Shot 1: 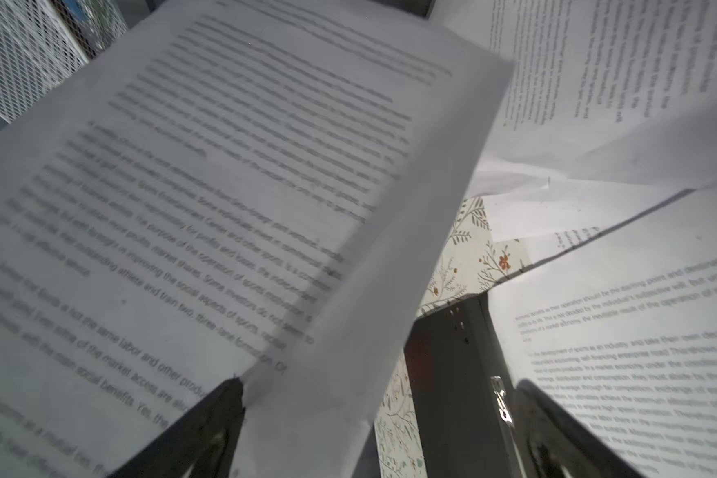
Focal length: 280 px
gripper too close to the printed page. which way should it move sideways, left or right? Left
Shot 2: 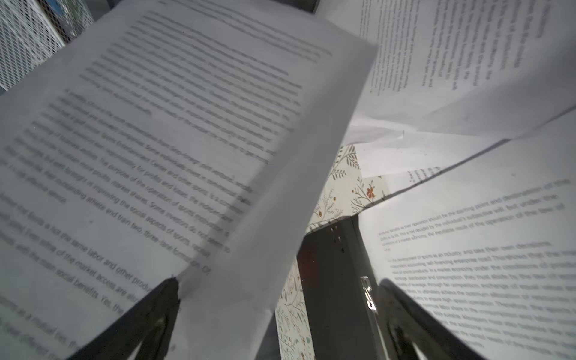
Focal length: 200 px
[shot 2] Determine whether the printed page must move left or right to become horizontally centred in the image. Left
